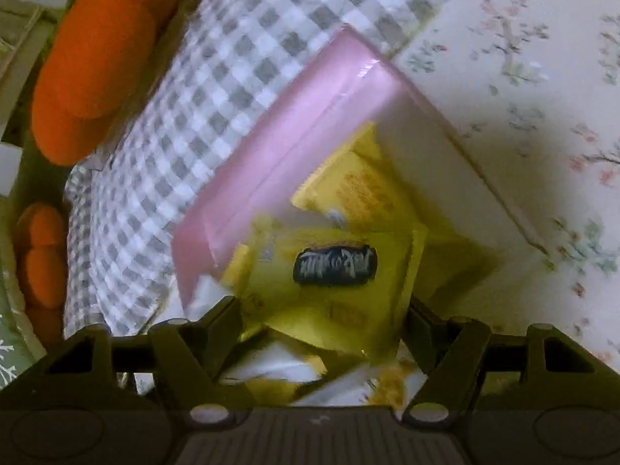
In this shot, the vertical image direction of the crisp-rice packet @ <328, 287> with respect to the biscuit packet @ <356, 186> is down.
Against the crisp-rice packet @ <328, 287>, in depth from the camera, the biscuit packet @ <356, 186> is farther.
